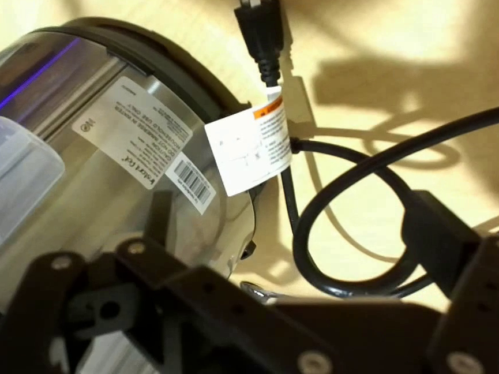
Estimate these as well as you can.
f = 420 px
If the robot turns its camera a little to the right, does the white warning tag at pixel (139, 133) move toward the middle of the view?
Answer:
no
In a horizontally flipped copy of this photo, which side would the black plug be on compared with the white warning tag at pixel (139, 133), right or left?
Answer:
left
If a banner gradually covered the image from the bottom up, which of the black plug or the white warning tag at pixel (139, 133) would be hidden first?
Answer:
the white warning tag
